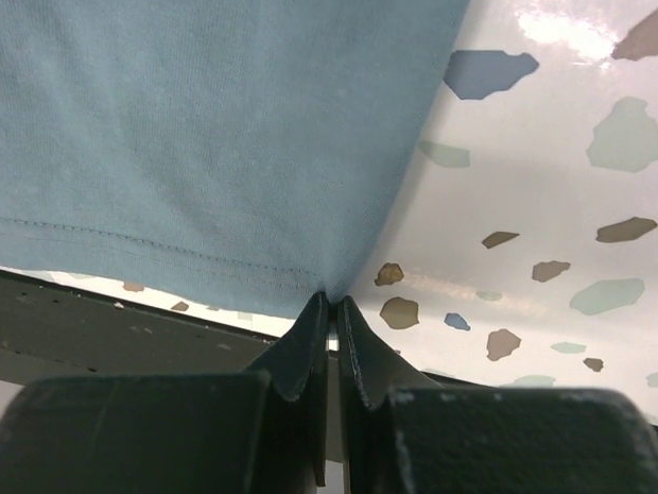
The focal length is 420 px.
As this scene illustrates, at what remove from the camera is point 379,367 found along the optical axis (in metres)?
0.082

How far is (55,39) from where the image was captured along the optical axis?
0.101 m

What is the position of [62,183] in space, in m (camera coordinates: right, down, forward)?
(-0.084, -0.020, 0.133)

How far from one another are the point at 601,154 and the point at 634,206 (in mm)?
20

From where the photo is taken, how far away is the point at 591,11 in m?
0.079

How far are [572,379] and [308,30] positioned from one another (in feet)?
0.520

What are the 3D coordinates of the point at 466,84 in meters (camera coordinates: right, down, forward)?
(0.031, -0.036, 0.092)

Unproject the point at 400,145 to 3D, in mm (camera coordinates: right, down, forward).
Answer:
(18, -25, 103)

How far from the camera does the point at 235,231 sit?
0.133 m

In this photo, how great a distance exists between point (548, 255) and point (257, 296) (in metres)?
0.097

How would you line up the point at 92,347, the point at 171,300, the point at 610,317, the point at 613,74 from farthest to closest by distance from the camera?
1. the point at 92,347
2. the point at 171,300
3. the point at 610,317
4. the point at 613,74

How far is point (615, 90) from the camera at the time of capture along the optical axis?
0.087m

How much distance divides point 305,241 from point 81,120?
0.232 ft

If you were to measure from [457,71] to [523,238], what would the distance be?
0.053m

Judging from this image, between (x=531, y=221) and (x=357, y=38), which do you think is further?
(x=531, y=221)

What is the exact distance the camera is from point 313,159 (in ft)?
0.364

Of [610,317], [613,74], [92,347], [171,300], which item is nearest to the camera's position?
[613,74]

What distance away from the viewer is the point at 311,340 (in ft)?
0.324

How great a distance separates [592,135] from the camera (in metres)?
0.095

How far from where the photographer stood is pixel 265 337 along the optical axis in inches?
7.02

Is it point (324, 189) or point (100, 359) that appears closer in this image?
point (324, 189)

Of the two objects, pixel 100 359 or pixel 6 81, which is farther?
pixel 100 359

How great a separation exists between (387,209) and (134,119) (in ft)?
0.237
